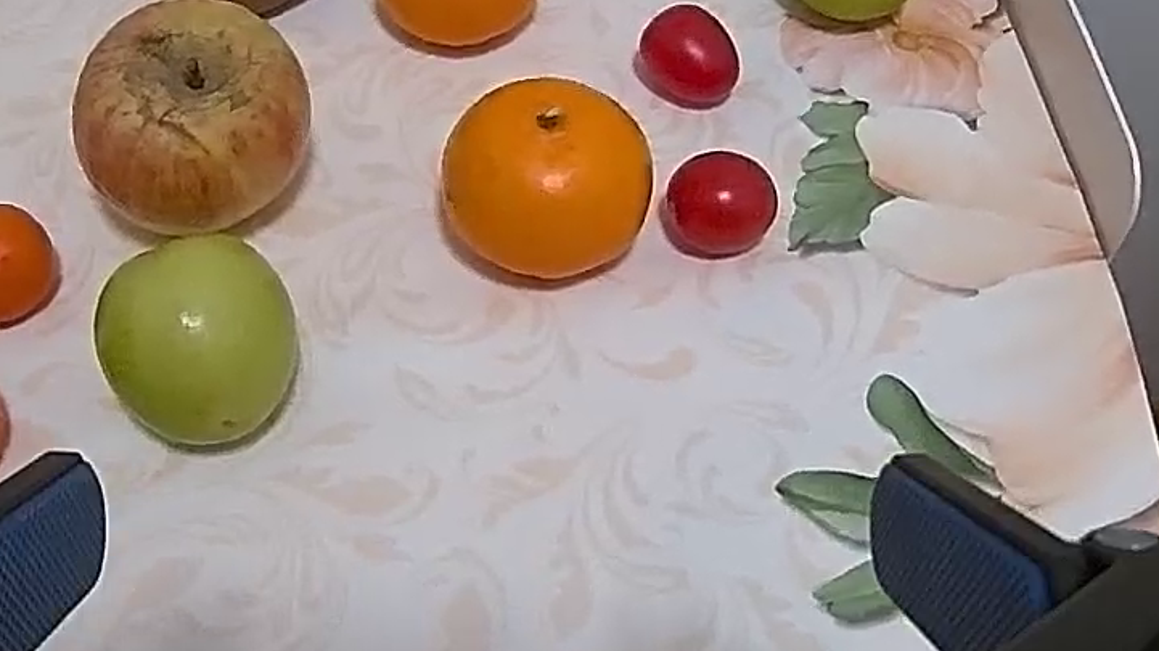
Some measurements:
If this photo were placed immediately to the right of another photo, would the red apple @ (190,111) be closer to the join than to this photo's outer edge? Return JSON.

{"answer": "yes"}

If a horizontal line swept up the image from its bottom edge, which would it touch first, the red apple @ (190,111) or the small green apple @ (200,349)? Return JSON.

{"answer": "the small green apple"}

